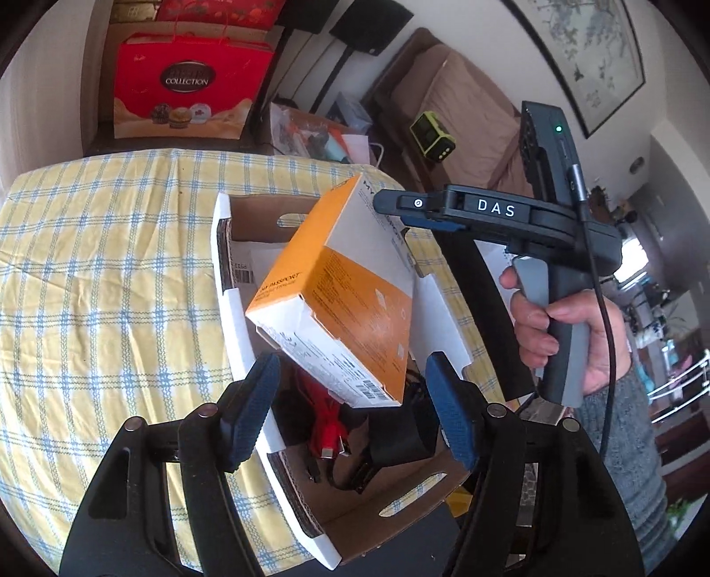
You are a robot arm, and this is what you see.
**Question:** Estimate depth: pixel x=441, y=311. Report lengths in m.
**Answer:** It's roughly 0.239m from the lens.

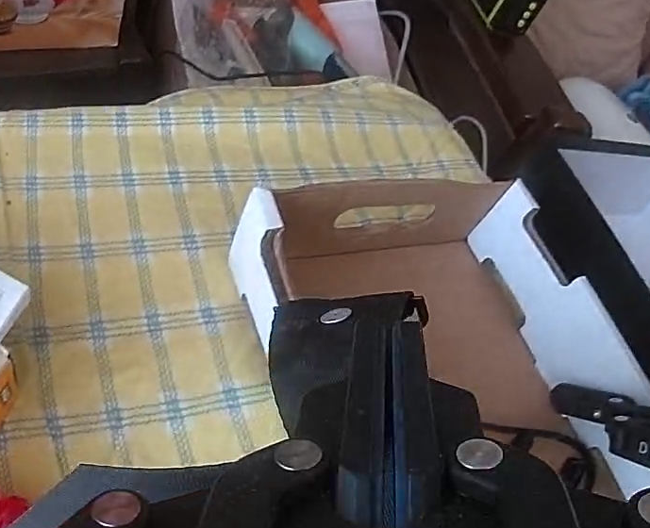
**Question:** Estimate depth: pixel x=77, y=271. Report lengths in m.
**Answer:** It's roughly 0.287m from the lens.

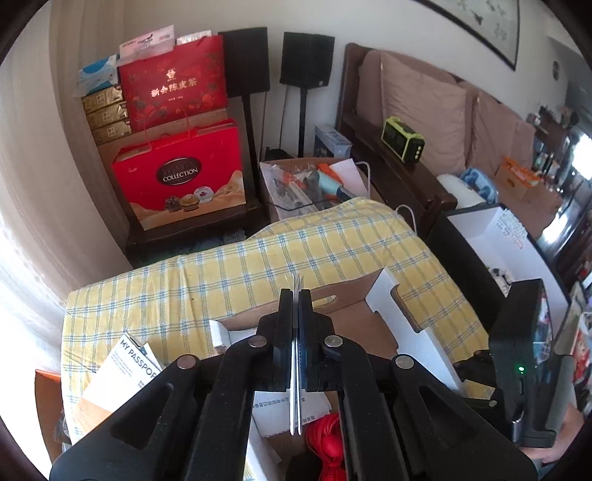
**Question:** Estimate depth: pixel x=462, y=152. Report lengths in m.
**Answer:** It's roughly 0.832m from the lens.

